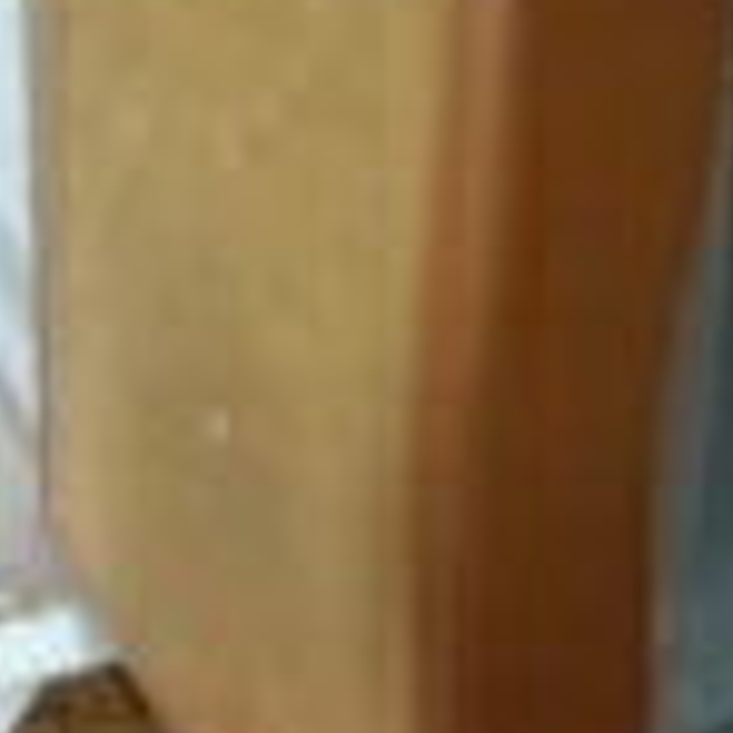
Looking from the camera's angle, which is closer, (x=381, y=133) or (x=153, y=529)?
(x=381, y=133)

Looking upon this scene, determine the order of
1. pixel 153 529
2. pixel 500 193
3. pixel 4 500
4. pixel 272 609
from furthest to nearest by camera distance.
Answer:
1. pixel 4 500
2. pixel 153 529
3. pixel 272 609
4. pixel 500 193

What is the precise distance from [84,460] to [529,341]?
2.81 inches

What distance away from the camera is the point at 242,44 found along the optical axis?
0.291ft

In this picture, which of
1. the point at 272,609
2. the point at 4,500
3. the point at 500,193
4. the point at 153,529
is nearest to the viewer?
the point at 500,193

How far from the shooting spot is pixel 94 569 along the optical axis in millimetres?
132

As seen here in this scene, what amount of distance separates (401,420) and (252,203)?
0.022m

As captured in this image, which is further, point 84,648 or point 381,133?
point 84,648

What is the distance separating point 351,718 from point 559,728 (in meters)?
0.014

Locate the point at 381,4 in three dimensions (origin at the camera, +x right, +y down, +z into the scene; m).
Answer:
(0.001, -0.017, 0.072)

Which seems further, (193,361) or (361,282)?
(193,361)

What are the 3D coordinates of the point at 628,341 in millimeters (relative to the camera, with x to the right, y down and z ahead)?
(12, -1, 70)

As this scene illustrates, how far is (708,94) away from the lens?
0.222 ft

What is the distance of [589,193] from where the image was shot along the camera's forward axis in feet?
0.219

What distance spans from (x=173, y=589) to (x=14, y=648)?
0.065 meters

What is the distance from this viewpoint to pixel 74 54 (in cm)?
12.1

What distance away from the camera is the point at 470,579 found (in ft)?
0.236

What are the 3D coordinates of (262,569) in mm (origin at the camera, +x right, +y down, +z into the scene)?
(-7, 13, 95)

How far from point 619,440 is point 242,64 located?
0.034 m

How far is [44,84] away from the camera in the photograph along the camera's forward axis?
13.1cm

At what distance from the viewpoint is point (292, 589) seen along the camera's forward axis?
90 mm

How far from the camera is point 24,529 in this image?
149mm

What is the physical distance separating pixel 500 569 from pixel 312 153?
0.083ft
